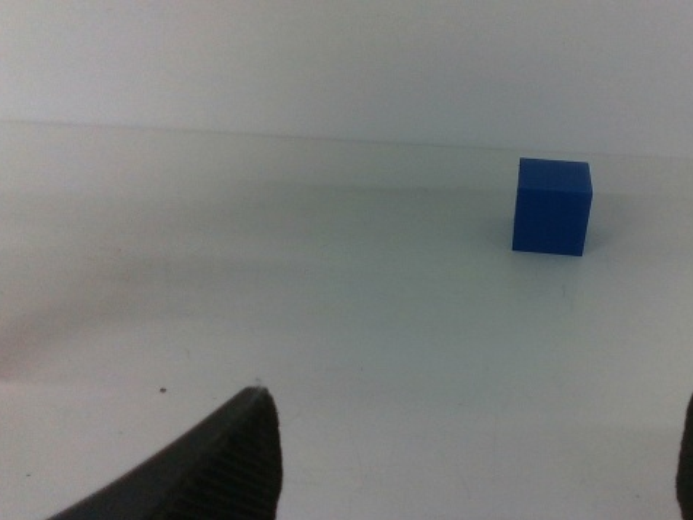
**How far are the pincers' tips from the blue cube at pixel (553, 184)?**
about 34.6 cm

